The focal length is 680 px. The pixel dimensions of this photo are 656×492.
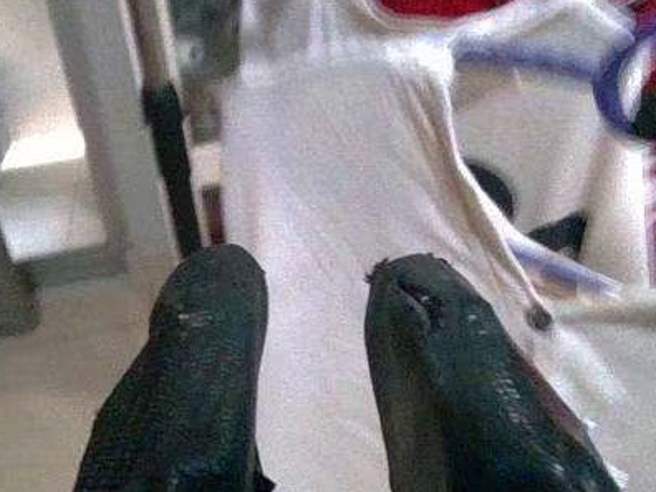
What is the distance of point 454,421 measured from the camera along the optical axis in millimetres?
66

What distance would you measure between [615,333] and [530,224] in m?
0.163

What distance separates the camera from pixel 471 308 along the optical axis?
79 millimetres

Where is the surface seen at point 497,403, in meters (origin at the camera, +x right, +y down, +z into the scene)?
(0.016, 0.015, 0.066)

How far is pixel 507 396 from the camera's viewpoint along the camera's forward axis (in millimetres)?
66

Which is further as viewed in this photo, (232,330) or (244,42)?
(244,42)

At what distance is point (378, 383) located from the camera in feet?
0.309

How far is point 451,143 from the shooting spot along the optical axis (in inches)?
10.55

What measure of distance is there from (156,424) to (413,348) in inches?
1.19

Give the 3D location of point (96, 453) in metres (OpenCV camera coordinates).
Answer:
(-0.022, 0.020, 0.064)

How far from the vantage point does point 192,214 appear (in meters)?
0.518

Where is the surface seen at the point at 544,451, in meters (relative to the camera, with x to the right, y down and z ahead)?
(0.019, 0.018, 0.062)

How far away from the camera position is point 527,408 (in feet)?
0.214

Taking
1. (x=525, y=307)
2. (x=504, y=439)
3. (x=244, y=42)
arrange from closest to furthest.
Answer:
(x=504, y=439)
(x=525, y=307)
(x=244, y=42)

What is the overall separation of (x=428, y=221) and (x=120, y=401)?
0.228 meters

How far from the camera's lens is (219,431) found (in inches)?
2.43

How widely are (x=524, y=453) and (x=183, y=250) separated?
49.3 cm

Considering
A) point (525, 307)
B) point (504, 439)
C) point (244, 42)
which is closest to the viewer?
point (504, 439)

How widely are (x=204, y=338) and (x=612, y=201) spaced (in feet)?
1.163

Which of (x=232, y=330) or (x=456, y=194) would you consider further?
(x=456, y=194)

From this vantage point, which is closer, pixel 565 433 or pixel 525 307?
pixel 565 433

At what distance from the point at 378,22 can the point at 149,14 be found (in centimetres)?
15.3

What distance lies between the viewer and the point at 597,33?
0.344 meters
